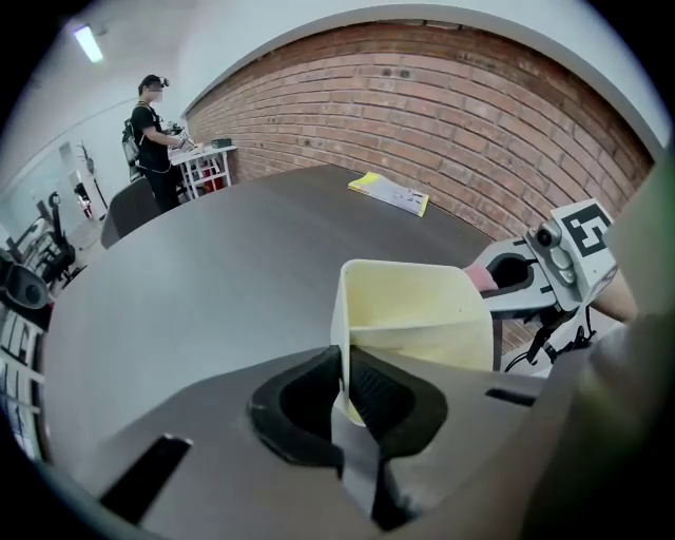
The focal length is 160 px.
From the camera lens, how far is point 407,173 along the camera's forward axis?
21.92 inches

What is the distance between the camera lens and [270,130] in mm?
841

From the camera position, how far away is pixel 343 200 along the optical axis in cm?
43.7

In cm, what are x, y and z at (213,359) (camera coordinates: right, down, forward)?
(-14.3, 10.4, 13.8)

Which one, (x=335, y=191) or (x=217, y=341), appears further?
(x=335, y=191)

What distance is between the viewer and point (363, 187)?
51.3 centimetres

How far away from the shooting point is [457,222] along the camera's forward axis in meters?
0.486

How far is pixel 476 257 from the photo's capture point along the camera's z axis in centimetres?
34.9

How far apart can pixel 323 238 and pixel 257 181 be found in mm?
396

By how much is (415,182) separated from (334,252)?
20.46 inches

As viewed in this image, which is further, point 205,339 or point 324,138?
point 324,138

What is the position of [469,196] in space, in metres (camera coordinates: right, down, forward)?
(0.470, -0.257, 0.454)

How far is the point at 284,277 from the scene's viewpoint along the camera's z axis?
23.0cm

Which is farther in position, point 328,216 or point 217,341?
point 328,216

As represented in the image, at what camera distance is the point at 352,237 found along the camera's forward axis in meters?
0.319

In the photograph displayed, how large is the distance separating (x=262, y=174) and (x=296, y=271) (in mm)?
1353

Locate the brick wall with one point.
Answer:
(442, 105)

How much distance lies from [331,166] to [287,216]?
541 mm
